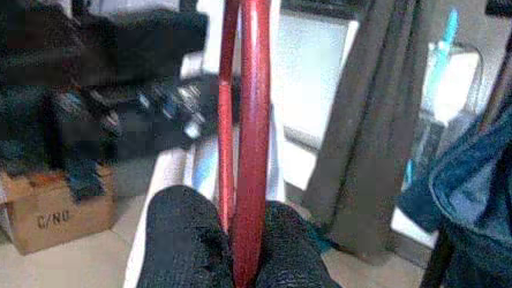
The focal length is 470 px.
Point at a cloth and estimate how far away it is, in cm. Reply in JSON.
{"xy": [379, 143], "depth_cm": 124.9}
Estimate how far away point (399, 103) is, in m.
1.203
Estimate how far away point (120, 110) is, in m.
0.166
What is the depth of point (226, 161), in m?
0.119
